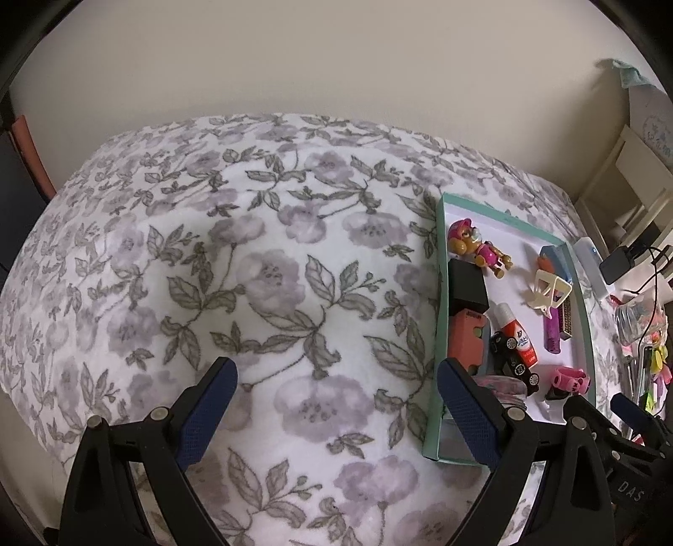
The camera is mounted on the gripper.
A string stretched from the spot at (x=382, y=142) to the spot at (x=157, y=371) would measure 17.7 inches.
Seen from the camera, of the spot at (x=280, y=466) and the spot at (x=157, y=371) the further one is the spot at (x=157, y=371).
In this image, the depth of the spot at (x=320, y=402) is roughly 7.7 inches.
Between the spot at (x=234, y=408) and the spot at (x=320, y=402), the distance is 2.8 inches.
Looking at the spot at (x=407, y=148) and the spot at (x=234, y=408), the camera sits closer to the spot at (x=234, y=408).
